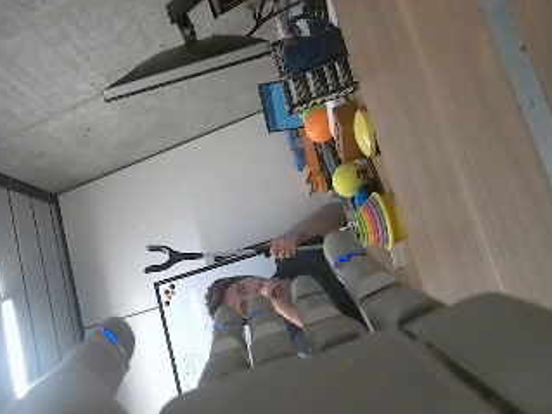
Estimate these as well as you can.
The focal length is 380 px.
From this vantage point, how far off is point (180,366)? Approximately 1.90 metres.
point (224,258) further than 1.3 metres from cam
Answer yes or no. Yes
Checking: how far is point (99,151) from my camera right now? Estimated at 2.12 metres.
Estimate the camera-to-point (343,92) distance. Somewhere near 0.67 metres.
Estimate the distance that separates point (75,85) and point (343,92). Around 1.32 metres, point to point.
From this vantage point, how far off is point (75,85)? Around 1.54 metres.
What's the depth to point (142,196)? 2.38 metres, roughly.
